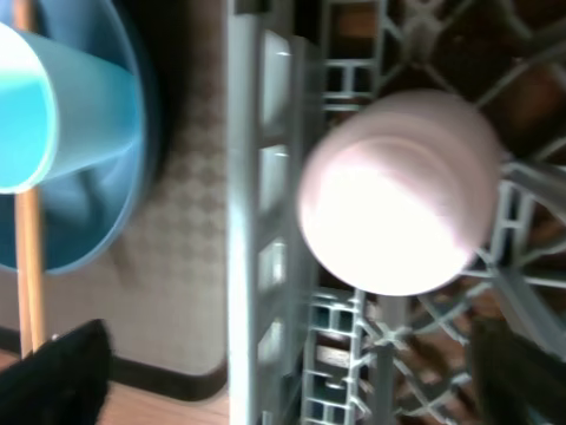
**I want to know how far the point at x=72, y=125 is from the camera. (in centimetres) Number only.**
17.0

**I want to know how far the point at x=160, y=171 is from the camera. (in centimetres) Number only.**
25.0

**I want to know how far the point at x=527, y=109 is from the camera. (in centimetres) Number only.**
18.0

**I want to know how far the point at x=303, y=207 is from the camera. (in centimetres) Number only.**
12.6

